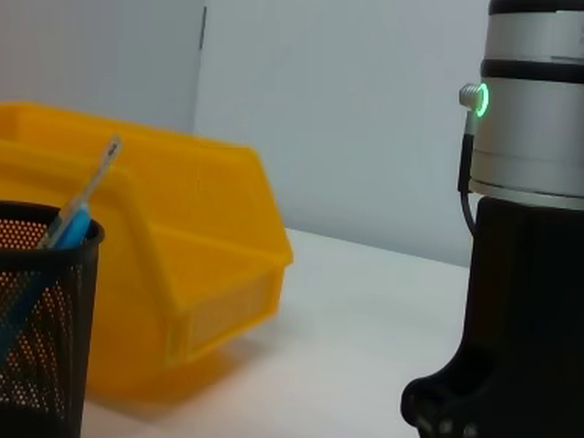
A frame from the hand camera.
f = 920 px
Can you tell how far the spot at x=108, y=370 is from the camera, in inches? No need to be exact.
19
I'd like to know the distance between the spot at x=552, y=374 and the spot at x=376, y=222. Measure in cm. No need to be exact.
60
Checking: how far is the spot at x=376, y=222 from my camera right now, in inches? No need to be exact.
37
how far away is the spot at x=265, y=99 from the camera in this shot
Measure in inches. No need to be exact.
37
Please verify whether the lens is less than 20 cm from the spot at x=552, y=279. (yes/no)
no
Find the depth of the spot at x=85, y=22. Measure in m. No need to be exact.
0.74
